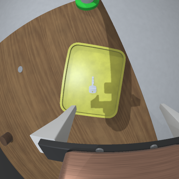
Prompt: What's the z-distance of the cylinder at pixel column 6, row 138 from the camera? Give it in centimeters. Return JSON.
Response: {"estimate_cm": 34.4}

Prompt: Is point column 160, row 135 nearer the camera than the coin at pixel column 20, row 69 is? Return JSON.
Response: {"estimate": false}

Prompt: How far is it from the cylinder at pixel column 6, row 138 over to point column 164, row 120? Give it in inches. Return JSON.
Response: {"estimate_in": 59.3}

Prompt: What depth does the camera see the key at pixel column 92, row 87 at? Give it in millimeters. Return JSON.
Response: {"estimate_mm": 360}

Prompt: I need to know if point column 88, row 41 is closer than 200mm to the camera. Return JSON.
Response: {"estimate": false}

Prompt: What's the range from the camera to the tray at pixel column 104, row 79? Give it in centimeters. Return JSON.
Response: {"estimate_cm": 36.1}

